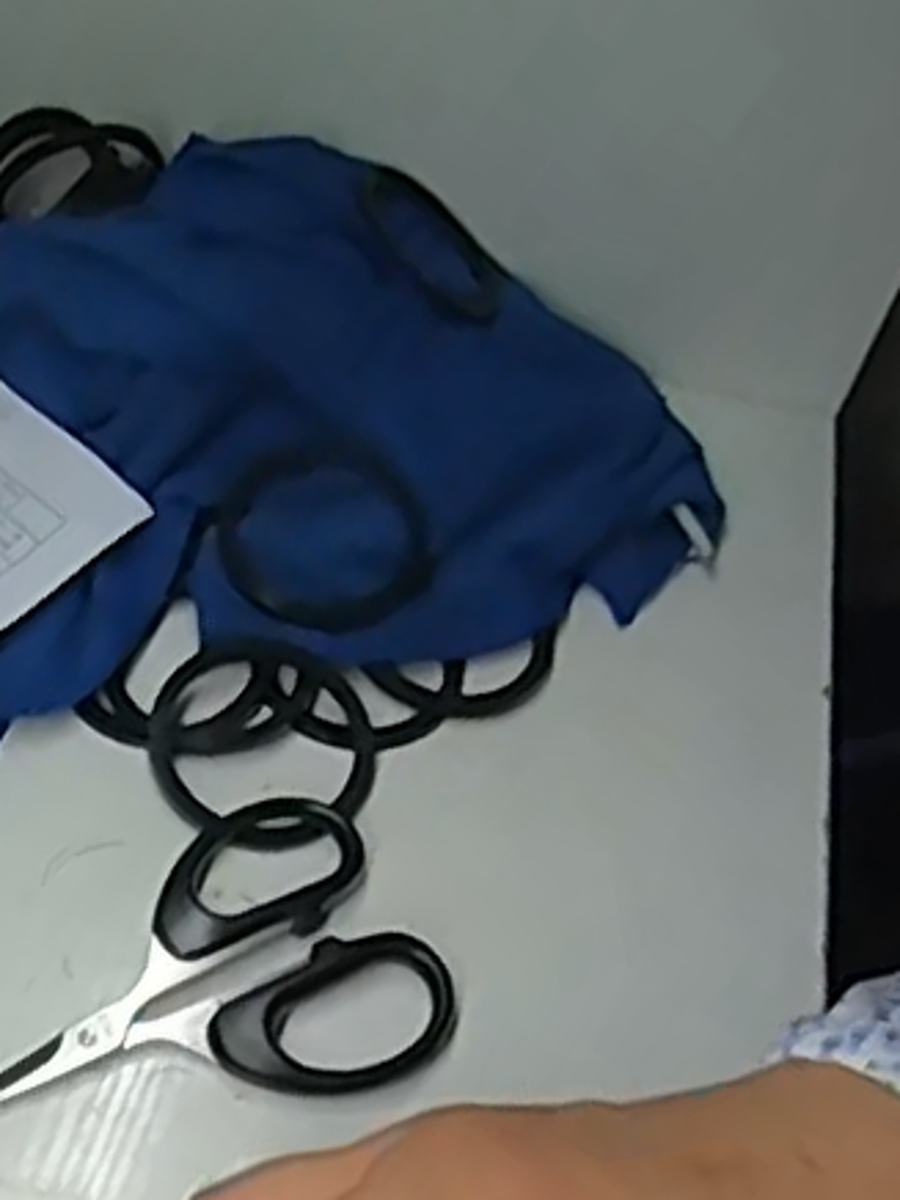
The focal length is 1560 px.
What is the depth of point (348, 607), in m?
0.419
